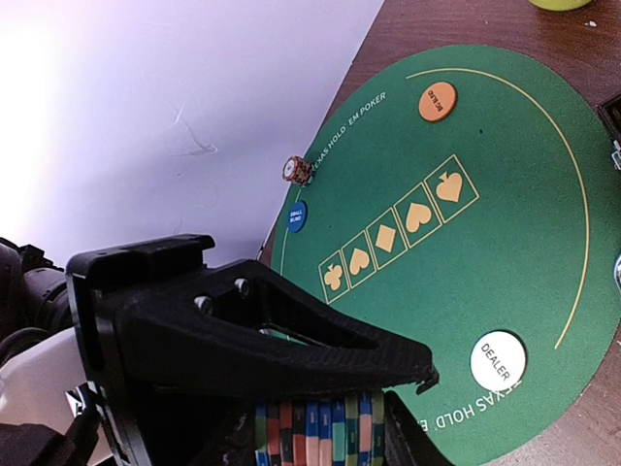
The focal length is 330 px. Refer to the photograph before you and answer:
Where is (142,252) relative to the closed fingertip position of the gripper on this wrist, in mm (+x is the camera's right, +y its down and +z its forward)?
(-56, -48, 3)

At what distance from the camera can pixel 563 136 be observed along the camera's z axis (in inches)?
8.19

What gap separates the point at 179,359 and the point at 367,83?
45.2 centimetres

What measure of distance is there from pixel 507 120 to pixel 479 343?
197 mm

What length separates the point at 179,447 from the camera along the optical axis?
80 mm

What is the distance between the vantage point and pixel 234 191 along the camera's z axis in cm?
58.0

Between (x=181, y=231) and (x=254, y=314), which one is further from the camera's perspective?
(x=181, y=231)

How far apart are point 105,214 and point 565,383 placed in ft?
2.18

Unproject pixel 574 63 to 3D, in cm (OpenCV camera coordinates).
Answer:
(22.9, -14.7, 20.1)

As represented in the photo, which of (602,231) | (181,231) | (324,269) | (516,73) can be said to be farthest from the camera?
(181,231)

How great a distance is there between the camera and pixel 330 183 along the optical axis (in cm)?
45.5

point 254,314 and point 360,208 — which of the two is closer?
point 254,314

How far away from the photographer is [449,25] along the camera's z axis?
331 mm

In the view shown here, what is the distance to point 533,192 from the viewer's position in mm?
225

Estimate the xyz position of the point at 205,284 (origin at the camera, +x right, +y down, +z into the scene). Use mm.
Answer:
(-35, 17, 101)

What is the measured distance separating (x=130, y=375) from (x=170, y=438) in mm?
26

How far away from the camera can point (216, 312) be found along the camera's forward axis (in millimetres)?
94

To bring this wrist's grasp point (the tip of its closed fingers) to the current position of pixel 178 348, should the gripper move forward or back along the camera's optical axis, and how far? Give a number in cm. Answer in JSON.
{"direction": "back", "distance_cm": 2.0}

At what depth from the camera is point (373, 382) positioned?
0.251 ft

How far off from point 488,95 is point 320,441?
0.32 meters

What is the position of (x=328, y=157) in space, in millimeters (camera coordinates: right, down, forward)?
(20, -106, 475)

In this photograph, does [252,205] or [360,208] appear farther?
[252,205]

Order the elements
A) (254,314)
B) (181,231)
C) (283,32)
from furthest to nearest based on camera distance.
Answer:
(181,231) → (283,32) → (254,314)

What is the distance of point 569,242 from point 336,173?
314mm

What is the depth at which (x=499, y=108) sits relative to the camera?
263mm

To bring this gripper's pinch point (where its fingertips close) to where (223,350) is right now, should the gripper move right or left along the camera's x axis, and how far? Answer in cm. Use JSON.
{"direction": "left", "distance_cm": 2.3}

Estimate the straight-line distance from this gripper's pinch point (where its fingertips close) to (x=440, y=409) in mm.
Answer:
212
